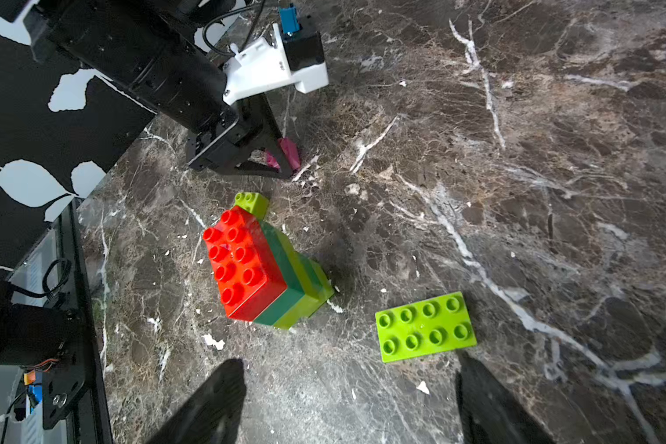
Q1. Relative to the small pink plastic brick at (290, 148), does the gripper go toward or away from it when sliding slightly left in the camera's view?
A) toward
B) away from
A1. A)

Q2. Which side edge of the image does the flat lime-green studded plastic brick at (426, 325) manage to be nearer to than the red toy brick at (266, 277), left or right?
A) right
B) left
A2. A)

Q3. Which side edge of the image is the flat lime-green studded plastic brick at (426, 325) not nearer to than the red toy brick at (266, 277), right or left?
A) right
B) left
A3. B)

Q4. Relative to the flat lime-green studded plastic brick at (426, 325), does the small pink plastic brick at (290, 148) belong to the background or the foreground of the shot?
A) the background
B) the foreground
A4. A)

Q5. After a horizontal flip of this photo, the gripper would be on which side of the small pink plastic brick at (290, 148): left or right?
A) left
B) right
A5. A)

